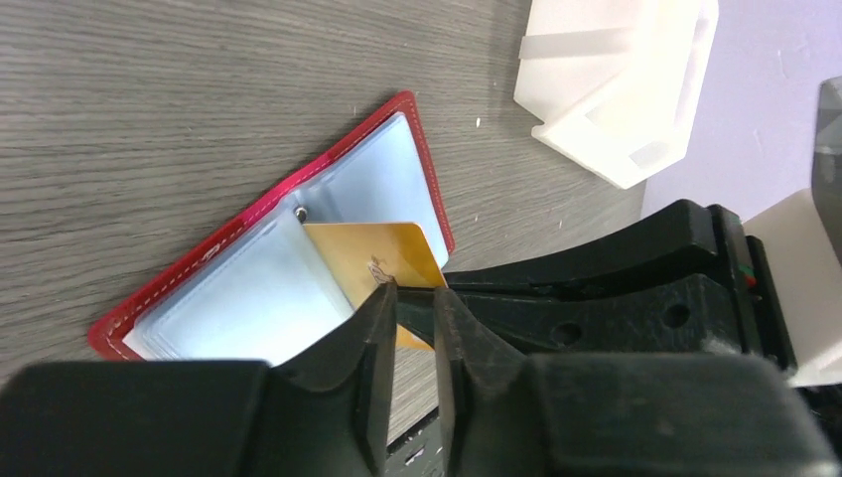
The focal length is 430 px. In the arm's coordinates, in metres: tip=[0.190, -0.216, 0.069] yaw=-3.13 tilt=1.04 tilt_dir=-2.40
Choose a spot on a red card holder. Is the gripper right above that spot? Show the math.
Red card holder: pixel (109, 330)
Going straight down, the gripper lands at: (329, 267)
Gap right in the picture ≈ -0.074 m
Gap up in the picture ≈ -0.003 m
Picture right, in the arm's axes = (cos(yaw), sin(yaw)) = (cos(-3.13), sin(-3.13)) = (-1.000, -0.012)
Picture up, in the arm's axes = (-sin(yaw), cos(yaw)) = (0.012, -1.000)
Move = gap right * picture right + gap up * picture up = -0.074 * (-1.000, -0.012) + (-0.003) * (0.012, -1.000) = (0.074, 0.004) m
Target = tip + move = (0.190, -0.216) + (0.074, 0.004) = (0.264, -0.212) m
Length of the move = sqrt(0.074^2 + 0.004^2) = 0.074 m
Lined up (within 0.02 m)? 0.074 >= 0.02, so no
